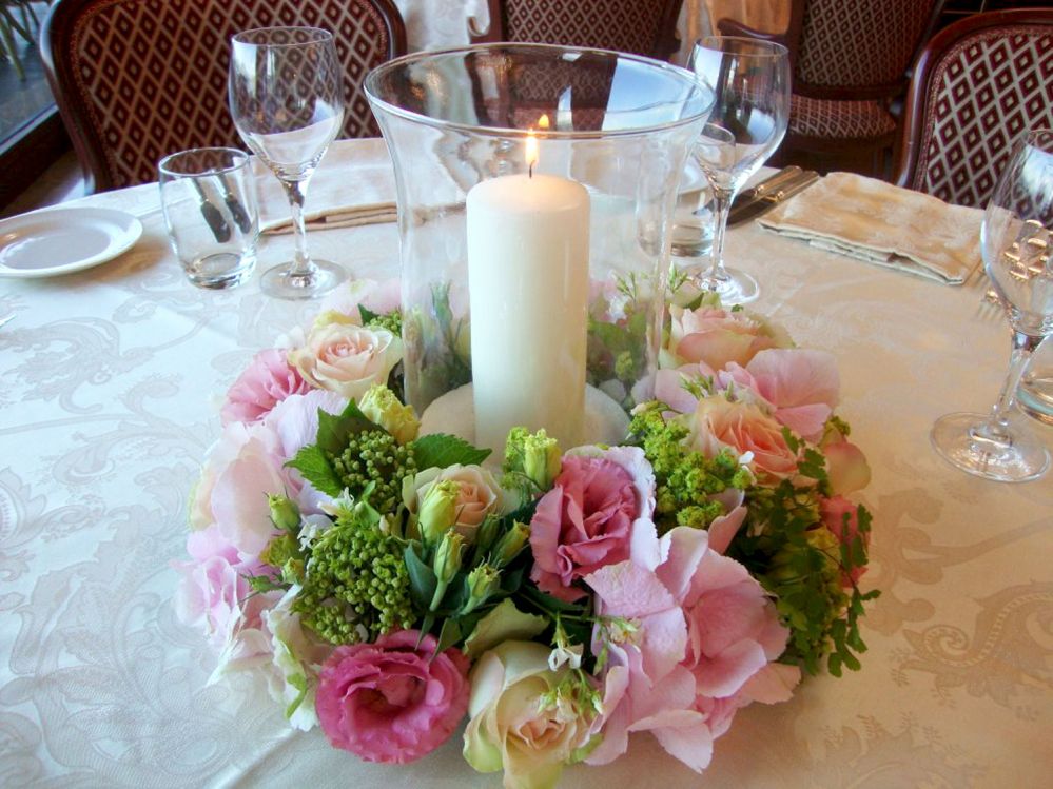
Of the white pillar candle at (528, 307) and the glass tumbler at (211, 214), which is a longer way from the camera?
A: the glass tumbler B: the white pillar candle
A: the glass tumbler
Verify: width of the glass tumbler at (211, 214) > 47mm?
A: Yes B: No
A: Yes
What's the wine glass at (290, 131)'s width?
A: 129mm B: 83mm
B: 83mm
